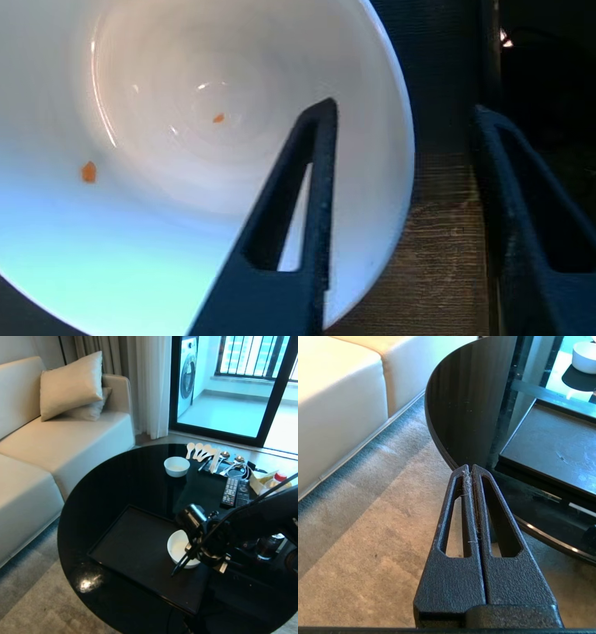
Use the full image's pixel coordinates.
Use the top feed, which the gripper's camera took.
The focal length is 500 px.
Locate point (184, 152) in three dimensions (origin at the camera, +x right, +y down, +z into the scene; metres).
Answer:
(-0.035, -0.005, 0.161)

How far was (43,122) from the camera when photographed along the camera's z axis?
14.4cm

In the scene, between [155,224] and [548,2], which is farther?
[155,224]

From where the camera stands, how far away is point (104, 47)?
5.97 inches

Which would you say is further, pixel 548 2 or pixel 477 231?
pixel 477 231

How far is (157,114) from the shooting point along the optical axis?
0.522ft

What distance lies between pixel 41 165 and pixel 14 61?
0.092 ft

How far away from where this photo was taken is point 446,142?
15.1 cm

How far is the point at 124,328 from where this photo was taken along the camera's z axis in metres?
0.136

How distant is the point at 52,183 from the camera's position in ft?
0.479

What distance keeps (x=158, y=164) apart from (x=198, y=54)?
0.120ft

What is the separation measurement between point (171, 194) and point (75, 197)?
0.026 meters

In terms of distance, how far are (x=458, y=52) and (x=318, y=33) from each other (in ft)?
0.139

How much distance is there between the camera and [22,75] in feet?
0.451

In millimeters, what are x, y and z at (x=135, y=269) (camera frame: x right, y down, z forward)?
(-45, 28, 149)

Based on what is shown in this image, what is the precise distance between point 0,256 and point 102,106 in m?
0.048

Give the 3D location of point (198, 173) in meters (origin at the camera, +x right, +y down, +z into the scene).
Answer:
(-0.030, 0.001, 0.163)

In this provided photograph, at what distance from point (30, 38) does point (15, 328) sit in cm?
13.7

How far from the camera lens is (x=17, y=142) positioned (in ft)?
0.458

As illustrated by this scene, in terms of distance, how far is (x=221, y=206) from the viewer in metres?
0.164
